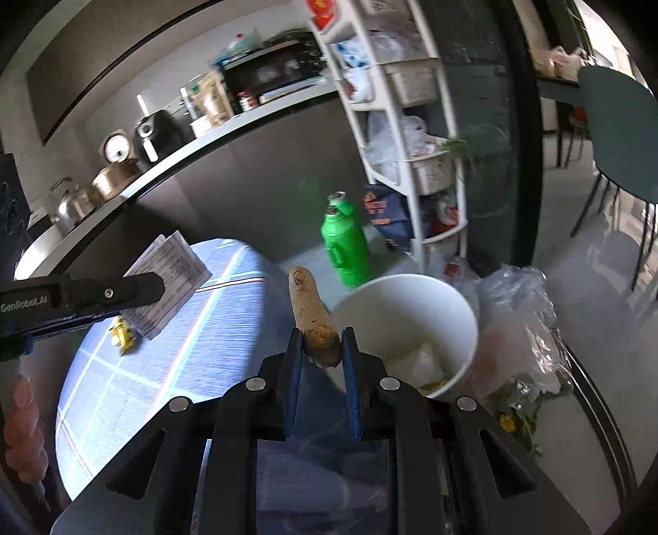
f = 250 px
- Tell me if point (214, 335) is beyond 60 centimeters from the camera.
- no
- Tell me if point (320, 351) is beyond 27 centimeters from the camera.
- no
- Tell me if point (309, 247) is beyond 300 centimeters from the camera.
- no
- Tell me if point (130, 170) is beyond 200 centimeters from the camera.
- no
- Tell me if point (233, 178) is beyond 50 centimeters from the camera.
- yes
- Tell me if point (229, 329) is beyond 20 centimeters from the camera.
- yes
